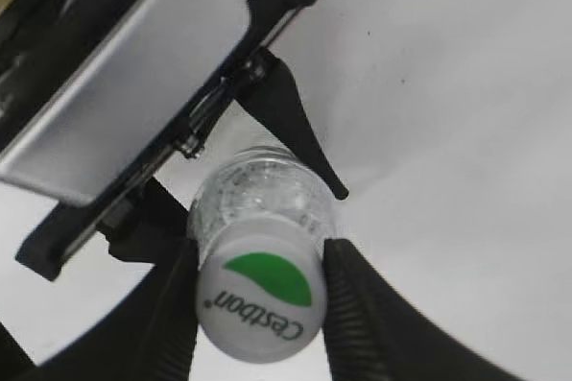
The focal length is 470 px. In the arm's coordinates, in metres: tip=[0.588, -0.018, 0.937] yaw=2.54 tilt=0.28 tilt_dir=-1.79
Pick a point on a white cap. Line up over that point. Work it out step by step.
White cap: at (257, 295)
Where the gripper would land: (262, 275)
Offset right in the picture: about -0.001 m
Offset up in the picture: about -0.001 m
Picture right, in the arm's axes = (cos(yaw), sin(yaw)) = (cos(2.54), sin(2.54)) = (-0.824, 0.566)
Picture up, in the arm's axes = (-sin(yaw), cos(yaw)) = (-0.566, -0.824)
Move = offset right * picture right + offset up * picture up = -0.001 * (-0.824, 0.566) + (-0.001) * (-0.566, -0.824) = (0.001, 0.000) m
New position = tip + move = (0.588, -0.018) + (0.001, 0.000) = (0.589, -0.018) m
Length of the move = sqrt(0.001^2 + 0.000^2) = 0.001 m
Lined up to begin with (within 0.02 m)? 0.001 < 0.02, so yes
